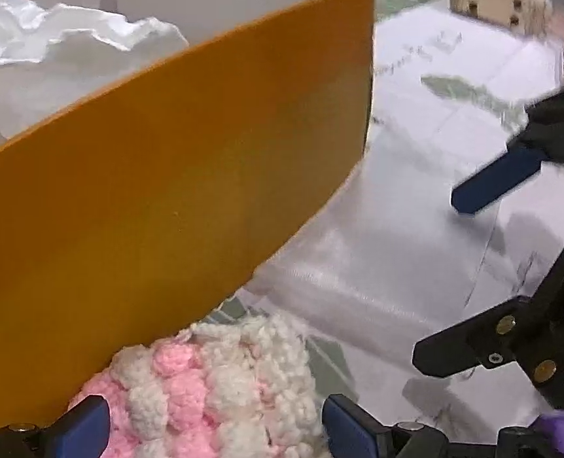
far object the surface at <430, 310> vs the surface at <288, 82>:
The surface at <430, 310>.
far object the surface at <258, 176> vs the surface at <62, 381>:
The surface at <258, 176>.
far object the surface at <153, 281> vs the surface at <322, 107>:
The surface at <322, 107>.
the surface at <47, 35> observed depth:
6.1 inches.
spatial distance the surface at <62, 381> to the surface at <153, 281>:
1.9 inches.
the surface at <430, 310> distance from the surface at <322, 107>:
3.9 inches.
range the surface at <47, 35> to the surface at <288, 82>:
3.6 inches.
